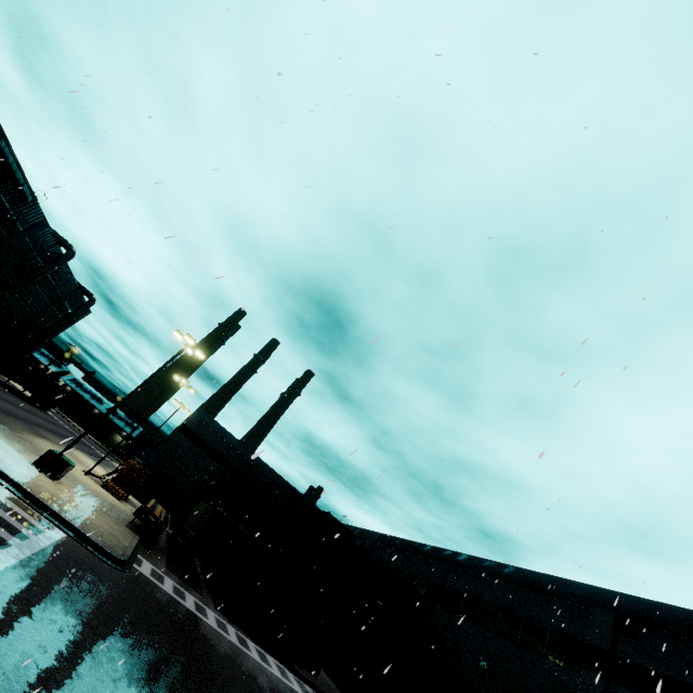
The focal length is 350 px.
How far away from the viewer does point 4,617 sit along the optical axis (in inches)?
270

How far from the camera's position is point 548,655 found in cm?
1658

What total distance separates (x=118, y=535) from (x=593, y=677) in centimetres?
2258

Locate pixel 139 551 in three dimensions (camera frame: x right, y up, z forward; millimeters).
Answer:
(-11267, -11150, 18828)

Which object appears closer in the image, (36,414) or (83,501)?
(83,501)

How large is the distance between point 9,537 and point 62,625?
374 centimetres

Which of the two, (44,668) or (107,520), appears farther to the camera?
(107,520)

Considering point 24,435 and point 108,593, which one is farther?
point 24,435

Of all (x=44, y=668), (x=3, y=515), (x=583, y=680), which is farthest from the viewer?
(x=583, y=680)

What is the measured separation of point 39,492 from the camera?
14.6 metres

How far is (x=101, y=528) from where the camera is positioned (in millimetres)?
16359

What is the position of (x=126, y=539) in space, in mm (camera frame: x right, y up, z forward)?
(-11417, -10014, 17953)

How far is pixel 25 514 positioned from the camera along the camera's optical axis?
12211mm

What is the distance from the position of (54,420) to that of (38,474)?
4739 cm

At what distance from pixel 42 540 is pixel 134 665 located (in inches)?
219

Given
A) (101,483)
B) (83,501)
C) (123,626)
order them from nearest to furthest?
(123,626)
(83,501)
(101,483)

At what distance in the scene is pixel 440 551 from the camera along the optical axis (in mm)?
26266

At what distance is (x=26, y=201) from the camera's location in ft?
110

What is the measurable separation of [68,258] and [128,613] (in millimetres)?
46353

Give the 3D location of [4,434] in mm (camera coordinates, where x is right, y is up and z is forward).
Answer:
(-19056, -4923, 19328)

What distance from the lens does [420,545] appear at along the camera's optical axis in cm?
2844

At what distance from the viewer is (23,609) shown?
24.6 ft

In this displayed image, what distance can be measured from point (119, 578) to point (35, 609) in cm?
647
